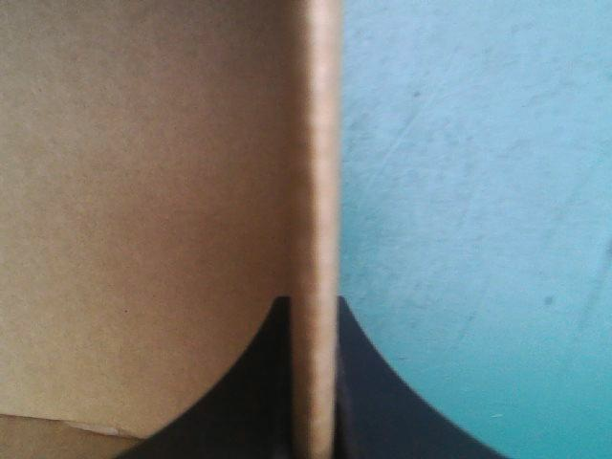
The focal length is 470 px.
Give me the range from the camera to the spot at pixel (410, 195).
21.0 cm.
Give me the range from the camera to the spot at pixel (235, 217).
18.5 cm.
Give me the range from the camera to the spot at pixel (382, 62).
20.0 cm.
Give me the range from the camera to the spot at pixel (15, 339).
20.1 cm.
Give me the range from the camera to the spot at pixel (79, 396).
20.4 cm.
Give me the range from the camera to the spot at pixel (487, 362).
22.5 cm.
